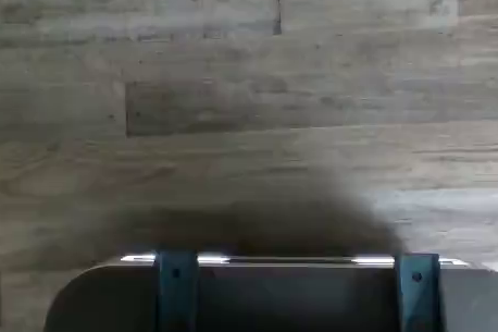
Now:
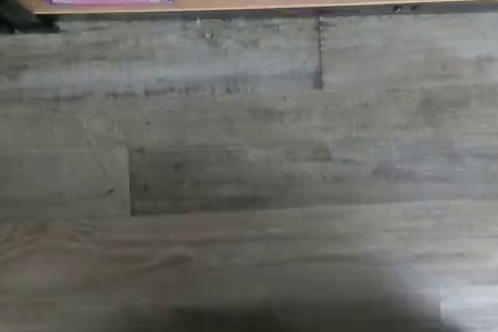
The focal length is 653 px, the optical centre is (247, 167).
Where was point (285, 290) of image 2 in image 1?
[250, 195]
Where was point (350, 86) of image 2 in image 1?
[303, 32]
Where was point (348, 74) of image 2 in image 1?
[302, 22]
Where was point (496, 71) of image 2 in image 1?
[421, 20]
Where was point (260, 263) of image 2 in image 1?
[230, 174]
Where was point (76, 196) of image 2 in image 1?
[83, 121]
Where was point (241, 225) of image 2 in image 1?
[215, 144]
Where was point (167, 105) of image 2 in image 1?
[156, 47]
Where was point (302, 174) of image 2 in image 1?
[264, 103]
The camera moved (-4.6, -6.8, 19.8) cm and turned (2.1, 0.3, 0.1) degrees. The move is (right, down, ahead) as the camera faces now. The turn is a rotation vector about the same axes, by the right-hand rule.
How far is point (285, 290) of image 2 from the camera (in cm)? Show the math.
Same point in image 1: (250, 195)
Lens distortion: small
With the camera's turn undone = (250, 195) rotated by (-2.1, -0.3, -0.1) degrees = (247, 219)
Parallax in y = 219 - 290 = -71 px
Pixels from centre = 219 - 167 = 52 px
Depth = (focal length * move down - pixels from centre * move ahead) / parallax = (653 * (-6.8) - 52 * 19.8) / (-71) = (-4440.4 - 1029.6) / (-71) = -5470 / (-71) = 77.0 cm
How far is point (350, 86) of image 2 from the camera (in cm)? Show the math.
Same point in image 1: (303, 32)
Lens distortion: small
With the camera's turn undone = (303, 32) rotated by (-2.1, -0.3, -0.1) degrees = (299, 57)
Parallax in x = 299 - 350 = -51 px
Pixels from centre = 299 - 247 = 52 px
Depth = (focal length * move right - pixels from centre * move ahead) / parallax = (653 * (-4.6) - 52 * 19.8) / (-51) = (-3003.8 - 1029.6) / (-51) = -4033.4 / (-51) = 79.1 cm
